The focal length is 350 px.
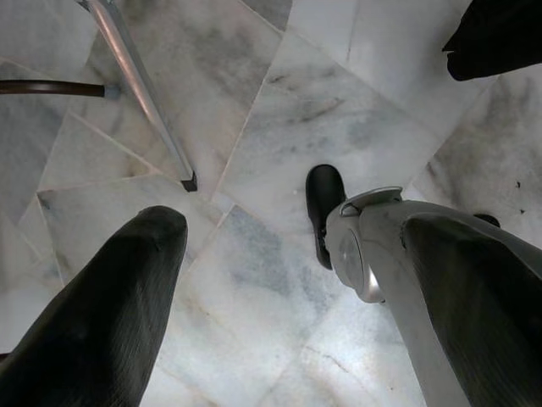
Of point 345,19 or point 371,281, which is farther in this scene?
point 345,19

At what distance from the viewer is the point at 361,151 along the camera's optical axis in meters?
0.62

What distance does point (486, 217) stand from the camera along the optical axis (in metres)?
0.64

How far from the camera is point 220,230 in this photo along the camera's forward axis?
2.094ft

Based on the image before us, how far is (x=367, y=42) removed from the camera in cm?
60.6

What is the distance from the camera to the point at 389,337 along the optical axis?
0.66 meters

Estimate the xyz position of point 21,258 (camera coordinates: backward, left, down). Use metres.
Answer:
(-0.653, 0.481, 0.103)

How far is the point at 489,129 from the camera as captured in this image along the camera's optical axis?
24.55 inches

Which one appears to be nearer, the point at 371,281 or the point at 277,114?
the point at 371,281

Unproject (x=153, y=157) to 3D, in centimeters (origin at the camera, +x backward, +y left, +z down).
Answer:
(-62.9, 22.1, -8.5)

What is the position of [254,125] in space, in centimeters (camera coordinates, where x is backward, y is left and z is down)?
(-62.0, 3.6, -14.1)

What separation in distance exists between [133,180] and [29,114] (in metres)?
0.22

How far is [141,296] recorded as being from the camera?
2.66 inches

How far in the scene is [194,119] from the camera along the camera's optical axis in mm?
620

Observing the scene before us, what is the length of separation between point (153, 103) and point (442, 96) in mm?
496

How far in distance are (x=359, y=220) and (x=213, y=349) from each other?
47.1 cm

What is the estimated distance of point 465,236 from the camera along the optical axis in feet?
0.26

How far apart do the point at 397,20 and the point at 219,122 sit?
0.36 meters

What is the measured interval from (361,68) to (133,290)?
630 mm

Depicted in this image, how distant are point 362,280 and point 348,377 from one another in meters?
0.43

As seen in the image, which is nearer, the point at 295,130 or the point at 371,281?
the point at 371,281
